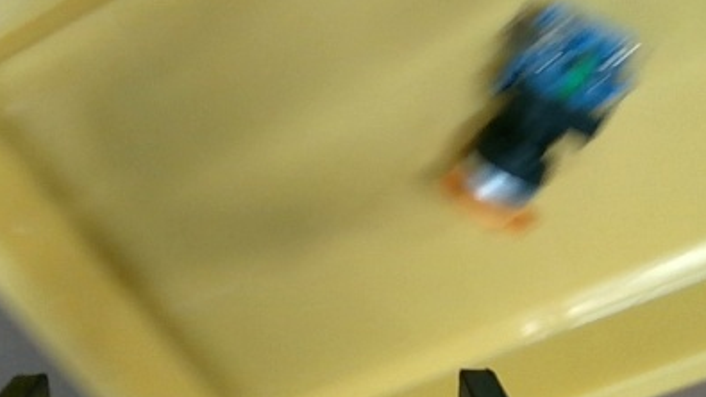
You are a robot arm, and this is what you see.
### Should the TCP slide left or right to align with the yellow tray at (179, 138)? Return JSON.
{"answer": "left"}

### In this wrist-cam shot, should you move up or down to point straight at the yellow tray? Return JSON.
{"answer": "up"}

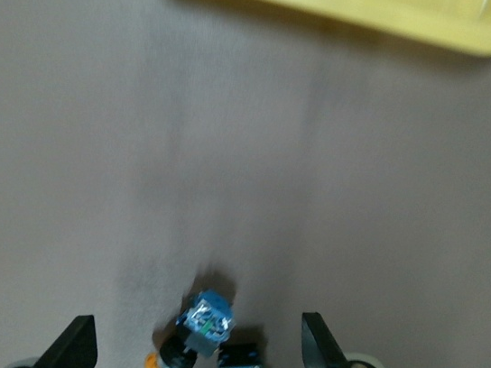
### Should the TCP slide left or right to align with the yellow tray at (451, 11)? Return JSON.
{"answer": "right"}

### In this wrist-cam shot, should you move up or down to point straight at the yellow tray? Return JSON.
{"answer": "up"}

